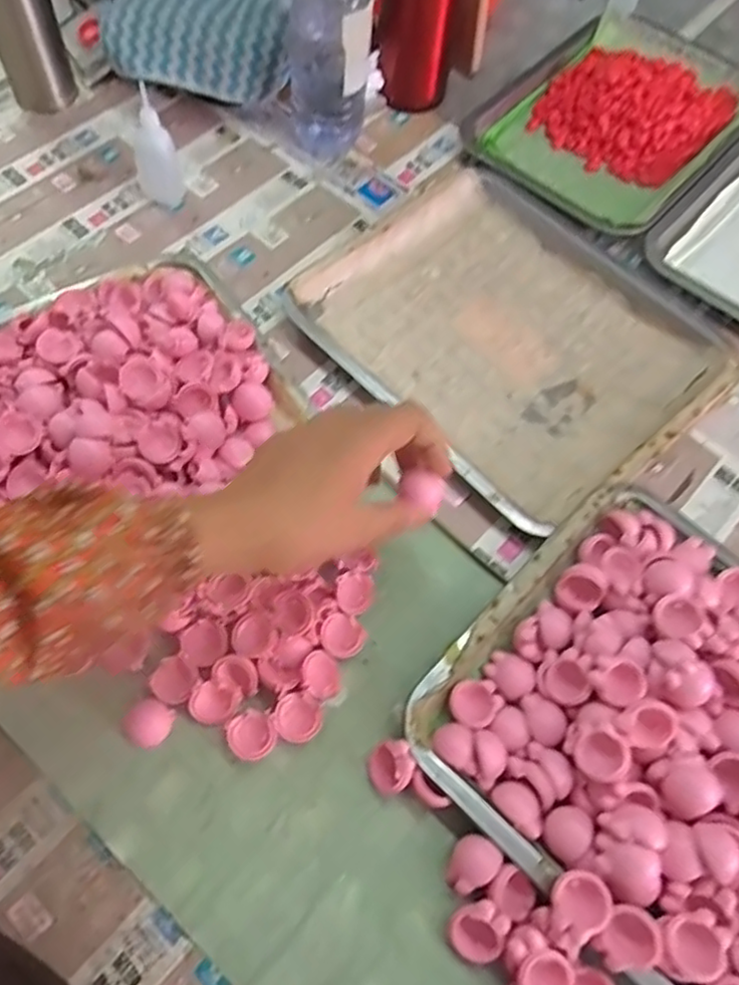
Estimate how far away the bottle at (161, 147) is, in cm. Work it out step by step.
Opposite edges: (142, 81), (168, 209)
True size ≈ 11.9 cm
Size in the image = √((168 − 142)² + (209 − 81)²) = 131 px
Focal length ≈ 660 px
Distance = focal length × true size ÷ size in the image = 660 × 11.9 ÷ 131 = 60.0 cm
